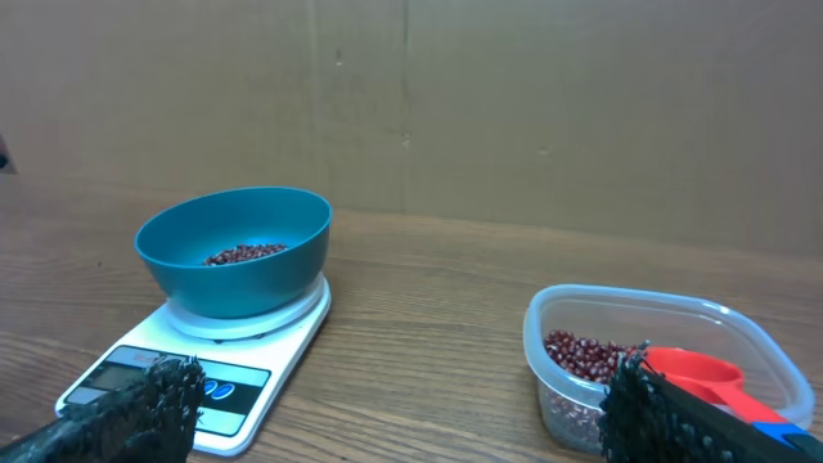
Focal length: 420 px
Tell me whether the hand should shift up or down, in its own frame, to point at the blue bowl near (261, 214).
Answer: It's down.
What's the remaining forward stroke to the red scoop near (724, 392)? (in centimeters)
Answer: 10.6 centimeters more.
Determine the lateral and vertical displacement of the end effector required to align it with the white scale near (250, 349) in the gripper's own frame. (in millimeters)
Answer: It's 130 millimeters left and 159 millimeters down.
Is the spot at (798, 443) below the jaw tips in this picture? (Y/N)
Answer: Y.
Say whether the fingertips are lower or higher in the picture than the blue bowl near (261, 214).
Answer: The fingertips are lower in the picture.
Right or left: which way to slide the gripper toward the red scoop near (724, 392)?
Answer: The answer is right.
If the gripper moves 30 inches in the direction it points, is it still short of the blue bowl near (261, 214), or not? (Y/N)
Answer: N.
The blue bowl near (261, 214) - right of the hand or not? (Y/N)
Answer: N.
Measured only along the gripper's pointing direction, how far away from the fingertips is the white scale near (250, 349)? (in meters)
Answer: 0.196 meters more.
